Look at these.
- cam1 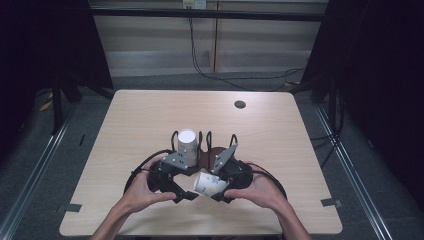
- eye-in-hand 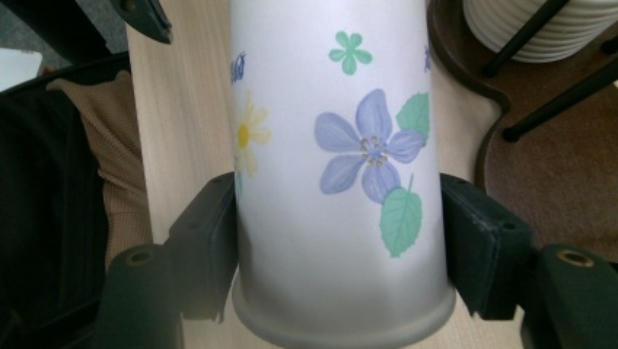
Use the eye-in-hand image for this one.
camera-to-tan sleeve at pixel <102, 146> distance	28.5 centimeters
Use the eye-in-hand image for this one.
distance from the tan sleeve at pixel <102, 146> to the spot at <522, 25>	32.2 centimeters
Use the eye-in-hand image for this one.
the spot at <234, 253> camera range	7.5 centimeters
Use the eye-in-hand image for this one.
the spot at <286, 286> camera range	6.2 centimeters
